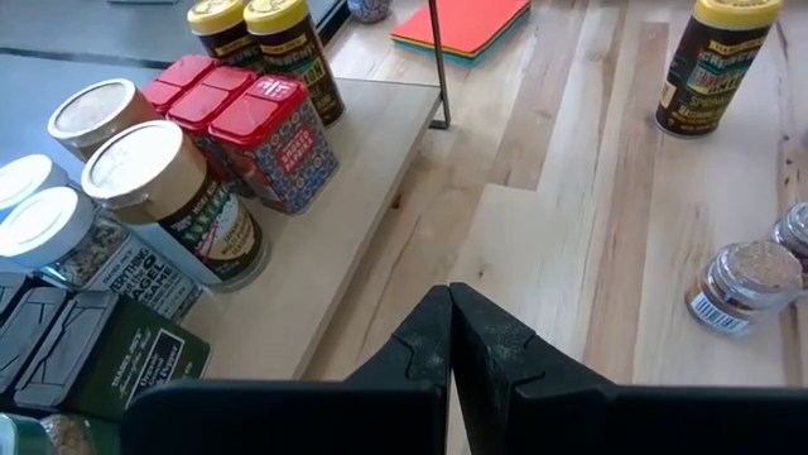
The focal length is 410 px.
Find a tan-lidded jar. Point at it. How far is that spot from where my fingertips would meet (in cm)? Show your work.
Where the fingertips would meet: at (444, 302), depth ≈ 11.0 cm
Tan-lidded jar: at (110, 106), depth ≈ 25.5 cm
Ahead = object depth - fingertip depth = 25.5 - 11.0 = 14.5 cm
Right of the fingertips ≈ -19.7 cm
Down from the fingertips ≈ -9.7 cm
Straight-line distance = √(ahead² + right² + down²) = √(14.5² + (-19.7)² + (-9.7)²) = 26.3 cm
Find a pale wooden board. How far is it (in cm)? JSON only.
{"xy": [261, 322], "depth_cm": 27.4}
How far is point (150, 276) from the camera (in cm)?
25.3
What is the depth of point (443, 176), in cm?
37.8
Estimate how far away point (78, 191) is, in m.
0.229
